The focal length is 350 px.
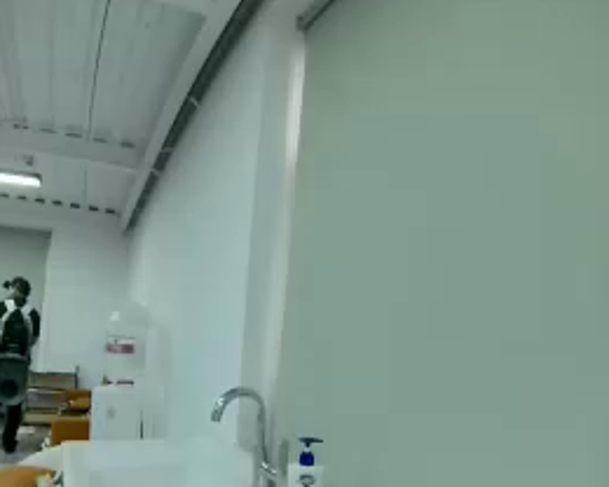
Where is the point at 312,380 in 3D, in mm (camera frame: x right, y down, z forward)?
(27, 392, 964)

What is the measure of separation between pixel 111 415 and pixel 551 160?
7.178 ft

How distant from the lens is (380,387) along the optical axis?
763 mm

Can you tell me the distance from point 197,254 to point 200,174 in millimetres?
492

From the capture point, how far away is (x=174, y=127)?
8.510 ft

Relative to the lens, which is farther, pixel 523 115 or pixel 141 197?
pixel 141 197

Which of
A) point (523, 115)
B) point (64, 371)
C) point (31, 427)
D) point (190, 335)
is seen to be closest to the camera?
point (523, 115)

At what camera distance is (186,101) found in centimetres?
227.6

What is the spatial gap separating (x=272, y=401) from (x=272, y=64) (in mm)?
1284

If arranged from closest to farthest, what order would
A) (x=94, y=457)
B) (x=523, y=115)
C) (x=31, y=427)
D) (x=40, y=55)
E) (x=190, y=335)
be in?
(x=523, y=115) < (x=94, y=457) < (x=190, y=335) < (x=40, y=55) < (x=31, y=427)

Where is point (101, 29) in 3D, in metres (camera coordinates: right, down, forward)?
(-1.125, -1.306, 1.813)

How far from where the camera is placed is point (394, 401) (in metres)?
0.721

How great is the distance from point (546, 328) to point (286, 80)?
1.282 m

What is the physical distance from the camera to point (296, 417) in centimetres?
98.0

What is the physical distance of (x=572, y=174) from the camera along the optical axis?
546 millimetres

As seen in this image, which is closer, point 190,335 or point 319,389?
point 319,389

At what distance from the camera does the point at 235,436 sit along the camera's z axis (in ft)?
3.202

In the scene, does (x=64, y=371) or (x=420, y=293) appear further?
(x=64, y=371)

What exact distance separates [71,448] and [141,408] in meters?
1.117

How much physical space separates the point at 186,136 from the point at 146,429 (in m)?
1.955

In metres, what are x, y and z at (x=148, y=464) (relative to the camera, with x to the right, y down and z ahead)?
(-0.440, 0.606, 0.800)

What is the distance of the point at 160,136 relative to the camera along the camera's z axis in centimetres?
259.2

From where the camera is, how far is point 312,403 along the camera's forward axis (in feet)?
3.074
